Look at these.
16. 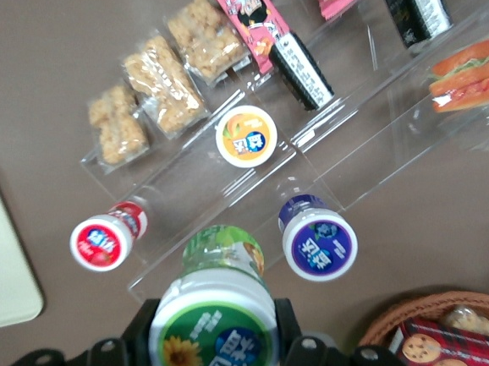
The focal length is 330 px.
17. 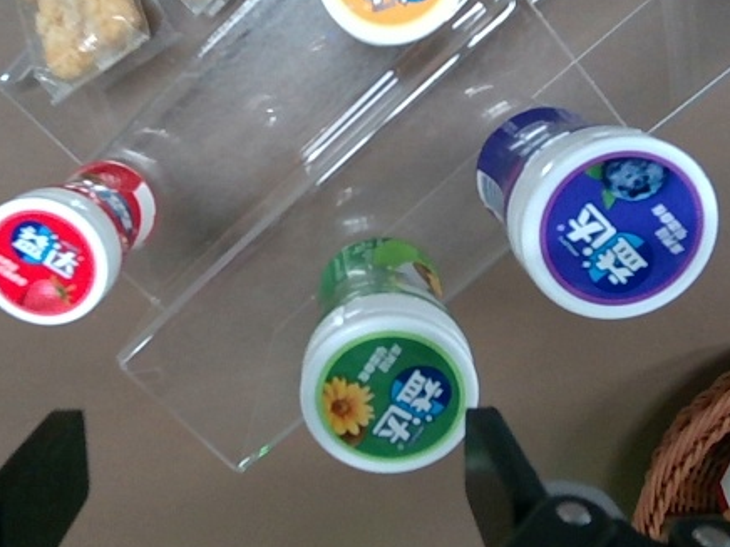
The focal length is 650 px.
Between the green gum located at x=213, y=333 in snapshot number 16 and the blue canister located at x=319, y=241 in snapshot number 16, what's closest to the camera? the green gum
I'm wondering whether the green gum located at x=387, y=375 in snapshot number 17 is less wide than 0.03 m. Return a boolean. false
